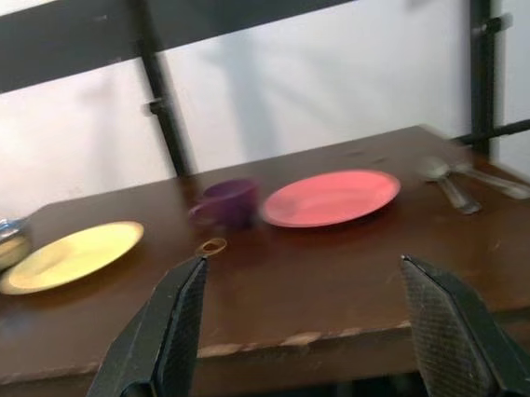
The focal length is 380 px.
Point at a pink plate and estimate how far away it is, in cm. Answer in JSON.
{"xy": [333, 198], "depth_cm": 56.5}
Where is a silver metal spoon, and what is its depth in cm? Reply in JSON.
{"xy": [520, 191], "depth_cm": 44.7}
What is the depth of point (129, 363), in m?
0.069
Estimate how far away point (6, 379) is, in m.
0.344
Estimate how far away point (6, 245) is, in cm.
57.4
